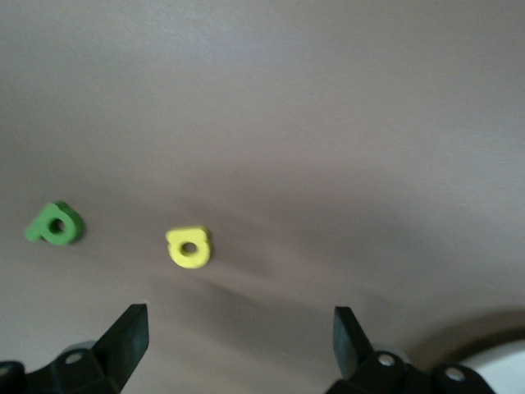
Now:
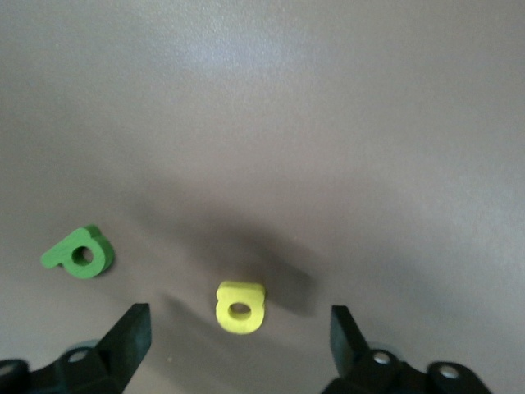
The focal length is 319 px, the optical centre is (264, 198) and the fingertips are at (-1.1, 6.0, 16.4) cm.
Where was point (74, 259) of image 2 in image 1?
[50, 230]
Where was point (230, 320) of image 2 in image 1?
[182, 257]
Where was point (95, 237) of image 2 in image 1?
[64, 210]
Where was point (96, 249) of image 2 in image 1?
[67, 220]
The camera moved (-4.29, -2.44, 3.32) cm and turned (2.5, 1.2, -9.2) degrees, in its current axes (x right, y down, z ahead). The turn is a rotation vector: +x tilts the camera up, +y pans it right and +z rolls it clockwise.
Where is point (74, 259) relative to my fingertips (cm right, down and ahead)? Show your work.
Match in image 1: (50, 230)
Lens distortion: small
With the camera's turn undone = (50, 230) rotated by (-2.5, -1.2, 9.2) degrees = (36, 209)
Parallax in y = 209 - 259 = -50 px
Pixels from centre = 209 - 198 = 11 px
Depth = (focal length × move down - pixels from centre × move ahead) / parallax = (319 × (-2.44) - 11 × 3.32) / (-50) = (-778.36 - 36.52) / (-50) = -814.88 / (-50) = 16.3 cm
Right of the camera ≈ -9.9 cm
Down from the camera ≈ 3.2 cm
From the fingertips = (right, down, depth) - fingertips = (-9.9, 3.2, 16.3) - (-1.1, 6.0, 16.4) = (-8.8, -2.8, -0.1) cm
If I closed now, would that point be between the fingertips? no
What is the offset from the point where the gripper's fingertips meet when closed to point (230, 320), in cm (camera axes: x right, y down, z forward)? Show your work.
Match in image 1: (182, 257)
Lens distortion: small
With the camera's turn undone = (182, 257) rotated by (-2.5, -1.2, 9.2) degrees = (165, 257)
Parallax in x = 165 - 230 = -65 px
Pixels from centre = 165 - 264 = -99 px
Depth = (focal length × move right - pixels from centre × move ahead) / parallax = (319 × (-4.29) - (-99) × 3.32) / (-65) = (-1368.51 - (-328.68)) / (-65) = -1039.83 / (-65) = 16.0 cm
Right of the camera = (x - centre x) × depth / focal length = (230 - 264) × 16.0 / 319 = -1.7 cm
Down from the camera = (y - centre y) × depth / focal length = (320 - 198) × 16.0 / 319 = 6.1 cm
From the fingertips = (right, down, depth) - fingertips = (-1.7, 6.1, 16.0) - (-1.1, 6.0, 16.4) = (-0.6, 0.1, -0.4) cm
If I closed now, would that point be between the fingertips? yes
